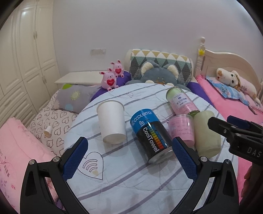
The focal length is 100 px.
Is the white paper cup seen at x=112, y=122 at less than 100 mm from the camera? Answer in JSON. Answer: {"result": false}
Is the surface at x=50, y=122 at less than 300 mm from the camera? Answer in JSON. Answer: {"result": false}
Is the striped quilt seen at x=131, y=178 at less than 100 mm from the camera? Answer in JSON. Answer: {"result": false}
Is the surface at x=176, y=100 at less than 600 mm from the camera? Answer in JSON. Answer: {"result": true}
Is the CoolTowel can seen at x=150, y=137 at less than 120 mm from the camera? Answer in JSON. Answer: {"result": false}
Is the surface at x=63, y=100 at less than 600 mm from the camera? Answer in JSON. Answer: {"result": false}
